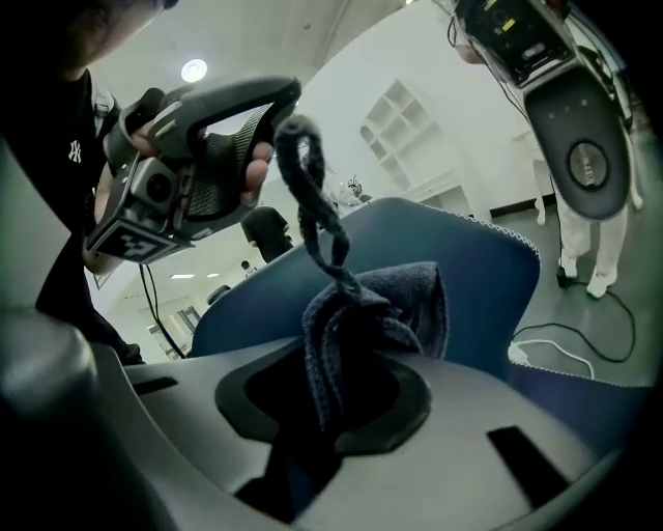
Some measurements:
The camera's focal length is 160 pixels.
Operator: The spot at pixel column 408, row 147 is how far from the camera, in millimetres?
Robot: roughly 1644 millimetres
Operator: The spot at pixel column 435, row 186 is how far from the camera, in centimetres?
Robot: roughly 128.3 centimetres
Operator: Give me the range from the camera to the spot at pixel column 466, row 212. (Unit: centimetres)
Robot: roughly 161.8 centimetres
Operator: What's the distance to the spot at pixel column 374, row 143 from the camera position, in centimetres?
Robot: roughly 194.3 centimetres
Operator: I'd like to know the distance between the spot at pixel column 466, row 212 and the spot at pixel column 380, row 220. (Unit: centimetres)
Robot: roughly 235.3 centimetres
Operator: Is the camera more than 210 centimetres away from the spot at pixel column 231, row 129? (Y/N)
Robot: Y
